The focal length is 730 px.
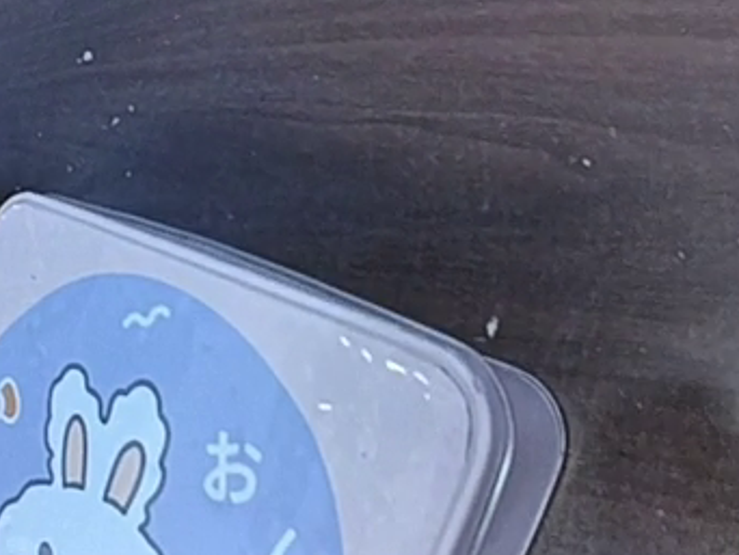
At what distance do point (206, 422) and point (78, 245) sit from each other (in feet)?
0.227

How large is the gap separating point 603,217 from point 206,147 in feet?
0.507

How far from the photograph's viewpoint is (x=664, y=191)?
18.8cm

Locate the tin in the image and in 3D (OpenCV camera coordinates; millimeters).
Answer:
(210, 489), at (-37, 50, 165)

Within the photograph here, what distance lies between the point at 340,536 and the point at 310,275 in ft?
0.353

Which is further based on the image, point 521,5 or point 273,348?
point 521,5

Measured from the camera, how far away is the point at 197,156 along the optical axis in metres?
0.277

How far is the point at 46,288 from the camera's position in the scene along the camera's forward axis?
8.03 inches

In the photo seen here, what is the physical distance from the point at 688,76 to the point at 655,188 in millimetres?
35

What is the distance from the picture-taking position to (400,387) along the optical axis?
0.144m

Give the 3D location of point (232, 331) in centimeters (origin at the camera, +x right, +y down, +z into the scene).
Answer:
(-3.2, 1.2, 16.7)

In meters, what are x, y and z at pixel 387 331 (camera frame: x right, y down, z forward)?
(0.004, 0.011, 0.148)

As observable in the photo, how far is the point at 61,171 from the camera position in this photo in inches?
12.70

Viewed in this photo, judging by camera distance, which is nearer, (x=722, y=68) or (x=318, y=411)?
(x=318, y=411)

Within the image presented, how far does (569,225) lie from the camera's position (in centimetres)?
19.9

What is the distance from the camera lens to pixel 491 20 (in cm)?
22.7

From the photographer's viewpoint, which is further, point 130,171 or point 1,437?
point 130,171

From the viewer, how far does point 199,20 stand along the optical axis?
0.981ft
